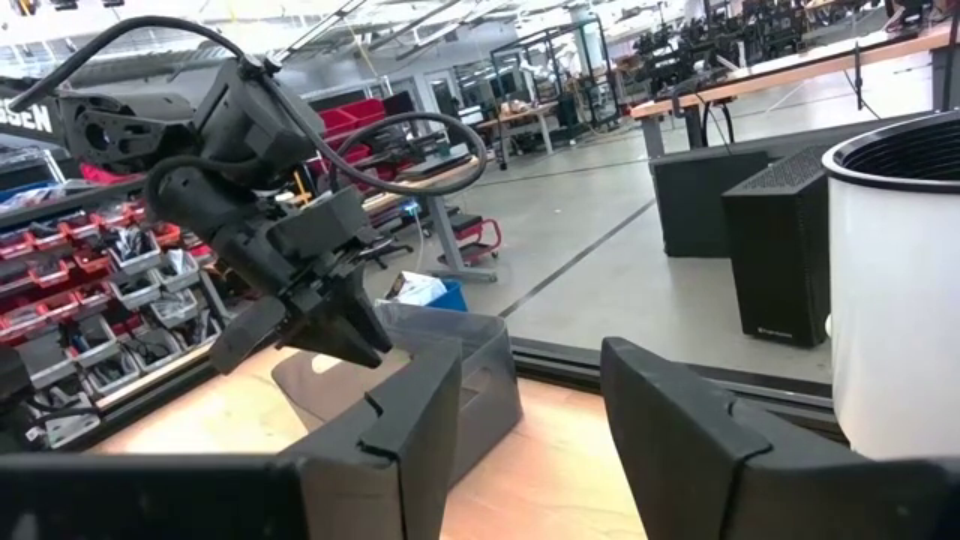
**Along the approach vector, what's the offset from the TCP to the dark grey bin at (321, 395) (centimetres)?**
approximately 29.1 cm

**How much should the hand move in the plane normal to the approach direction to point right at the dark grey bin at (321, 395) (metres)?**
left: 0.163 m / down: 0.211 m

